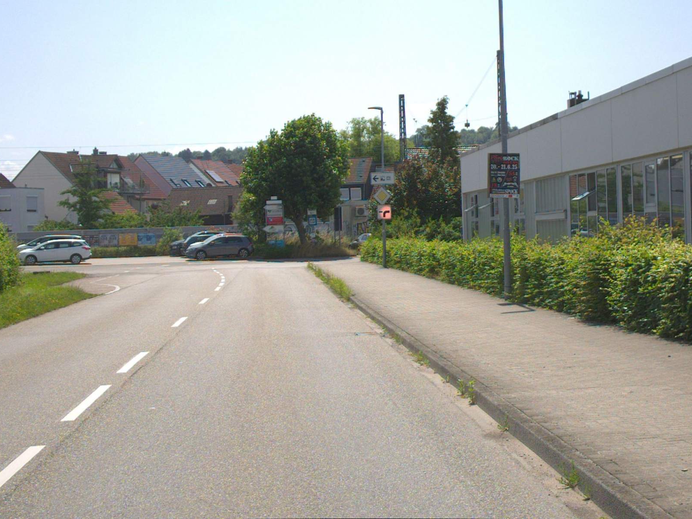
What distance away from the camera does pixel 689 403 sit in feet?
37.8

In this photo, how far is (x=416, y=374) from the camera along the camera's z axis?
16.2 meters

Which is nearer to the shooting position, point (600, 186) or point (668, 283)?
point (668, 283)

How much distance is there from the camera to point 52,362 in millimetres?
18758

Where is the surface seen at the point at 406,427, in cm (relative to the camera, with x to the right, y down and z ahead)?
(48, 133, 1180)

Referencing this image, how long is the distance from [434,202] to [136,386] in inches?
2360

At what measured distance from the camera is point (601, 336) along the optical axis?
18.5m

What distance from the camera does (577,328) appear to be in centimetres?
2044

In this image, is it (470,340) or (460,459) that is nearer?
(460,459)

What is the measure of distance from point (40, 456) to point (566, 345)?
865 cm

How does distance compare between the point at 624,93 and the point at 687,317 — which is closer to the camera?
the point at 687,317

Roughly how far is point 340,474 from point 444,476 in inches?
26.7

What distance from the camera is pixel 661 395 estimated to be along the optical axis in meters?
12.1

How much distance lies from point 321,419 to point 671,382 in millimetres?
3139

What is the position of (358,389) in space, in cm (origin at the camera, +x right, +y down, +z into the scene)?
(13, 128, 1471)

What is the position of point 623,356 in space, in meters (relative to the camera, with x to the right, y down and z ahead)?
(2.98, 1.04, 15.85)

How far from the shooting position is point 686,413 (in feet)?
35.7

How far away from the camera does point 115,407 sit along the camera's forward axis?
521 inches

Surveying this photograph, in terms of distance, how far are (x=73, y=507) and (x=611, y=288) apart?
1352 centimetres

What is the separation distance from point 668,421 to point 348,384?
5.18 m

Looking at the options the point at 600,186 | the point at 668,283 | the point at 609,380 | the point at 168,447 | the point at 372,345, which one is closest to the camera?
the point at 168,447

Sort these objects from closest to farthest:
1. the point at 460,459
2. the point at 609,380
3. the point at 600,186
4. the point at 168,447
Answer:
the point at 460,459
the point at 168,447
the point at 609,380
the point at 600,186

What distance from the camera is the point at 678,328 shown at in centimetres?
1729
